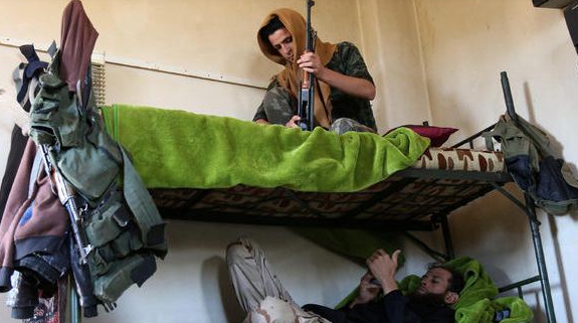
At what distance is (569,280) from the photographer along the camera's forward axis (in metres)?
2.79

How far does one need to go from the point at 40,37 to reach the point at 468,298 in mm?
1932

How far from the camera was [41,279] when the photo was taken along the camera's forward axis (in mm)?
1935

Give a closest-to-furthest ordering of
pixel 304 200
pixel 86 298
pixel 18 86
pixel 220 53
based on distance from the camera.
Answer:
1. pixel 86 298
2. pixel 18 86
3. pixel 304 200
4. pixel 220 53

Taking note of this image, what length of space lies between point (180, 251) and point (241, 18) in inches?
46.0

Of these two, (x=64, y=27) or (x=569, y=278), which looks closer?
(x=64, y=27)

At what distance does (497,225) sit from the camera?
3.13 m

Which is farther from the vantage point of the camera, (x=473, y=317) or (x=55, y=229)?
(x=473, y=317)

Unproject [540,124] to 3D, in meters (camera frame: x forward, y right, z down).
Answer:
(2.99, 1.04, -0.15)

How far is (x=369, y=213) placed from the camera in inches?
118

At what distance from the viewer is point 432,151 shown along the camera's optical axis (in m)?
2.55

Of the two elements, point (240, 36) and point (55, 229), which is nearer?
point (55, 229)

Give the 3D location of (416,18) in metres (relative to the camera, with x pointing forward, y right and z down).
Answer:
(3.73, 0.66, -0.74)

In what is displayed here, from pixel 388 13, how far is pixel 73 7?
2.00 metres

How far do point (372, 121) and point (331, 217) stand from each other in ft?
1.43

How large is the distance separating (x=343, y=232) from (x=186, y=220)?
69cm

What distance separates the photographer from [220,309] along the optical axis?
2.73 m

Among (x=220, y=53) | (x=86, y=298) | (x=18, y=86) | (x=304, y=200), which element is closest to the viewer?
(x=86, y=298)

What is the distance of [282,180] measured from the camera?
2219mm

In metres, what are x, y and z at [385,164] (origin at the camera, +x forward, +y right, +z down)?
(2.41, 0.32, 0.01)

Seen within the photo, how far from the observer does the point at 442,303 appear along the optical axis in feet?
9.19

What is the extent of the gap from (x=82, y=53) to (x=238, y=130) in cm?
50

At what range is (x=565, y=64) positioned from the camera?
9.53 feet
